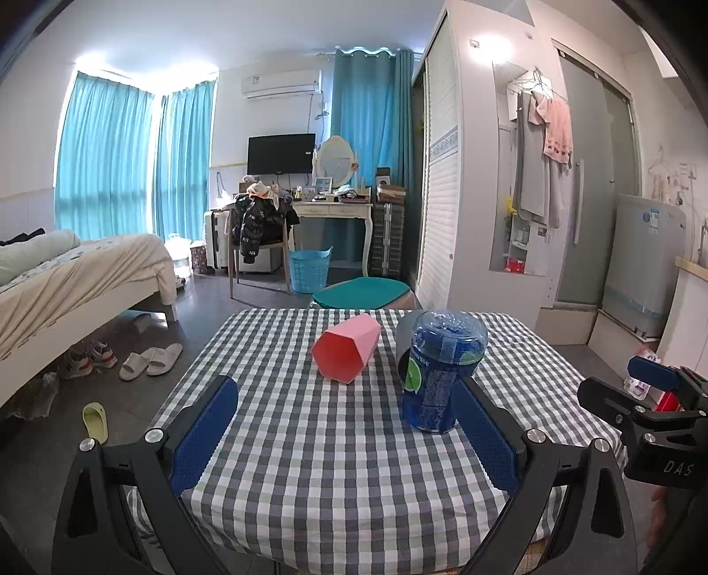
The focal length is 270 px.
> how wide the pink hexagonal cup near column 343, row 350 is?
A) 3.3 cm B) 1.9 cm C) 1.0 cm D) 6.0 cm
D
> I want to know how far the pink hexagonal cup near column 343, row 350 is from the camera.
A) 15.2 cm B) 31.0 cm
B
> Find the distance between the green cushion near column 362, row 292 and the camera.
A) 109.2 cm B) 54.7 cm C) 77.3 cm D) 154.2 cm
C
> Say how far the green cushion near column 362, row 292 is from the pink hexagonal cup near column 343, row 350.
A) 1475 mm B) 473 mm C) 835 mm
B
